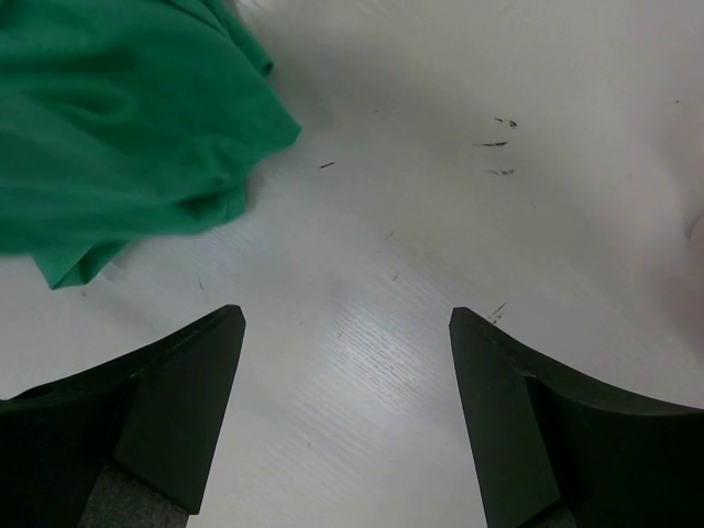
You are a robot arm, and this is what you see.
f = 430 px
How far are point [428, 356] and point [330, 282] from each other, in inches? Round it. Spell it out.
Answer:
three inches
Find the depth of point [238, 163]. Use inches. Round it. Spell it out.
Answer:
eight inches
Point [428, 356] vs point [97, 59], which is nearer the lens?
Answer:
point [97, 59]
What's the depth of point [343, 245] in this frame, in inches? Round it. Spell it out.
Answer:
nine inches
